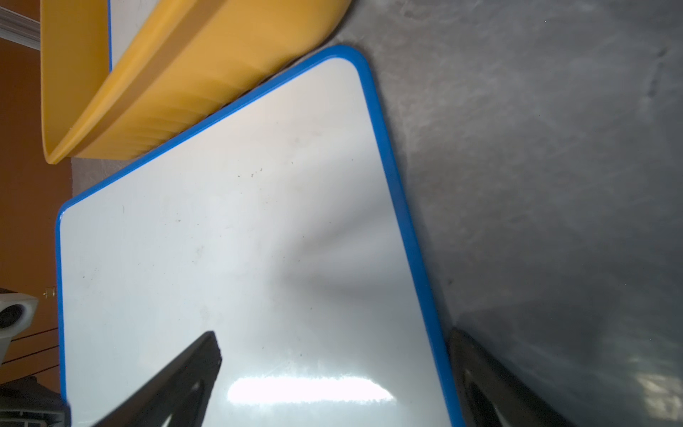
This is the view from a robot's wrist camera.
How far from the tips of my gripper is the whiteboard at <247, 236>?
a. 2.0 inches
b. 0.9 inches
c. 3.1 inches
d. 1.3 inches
c
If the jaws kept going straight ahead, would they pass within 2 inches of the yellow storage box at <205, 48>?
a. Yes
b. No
b
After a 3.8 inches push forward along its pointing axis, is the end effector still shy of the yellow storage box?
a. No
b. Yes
a
